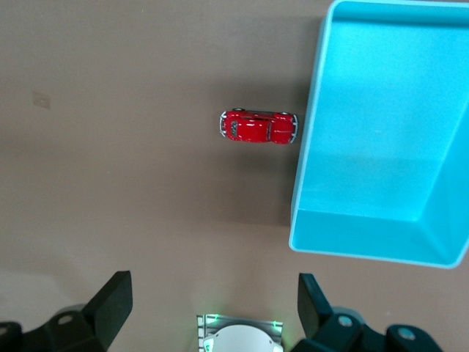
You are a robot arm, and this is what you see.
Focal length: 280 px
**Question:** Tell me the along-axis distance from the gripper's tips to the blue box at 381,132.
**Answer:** Looks like 10.9 inches.

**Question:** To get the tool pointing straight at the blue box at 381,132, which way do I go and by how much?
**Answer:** Approximately 9.3 inches right and 3.8 inches up.

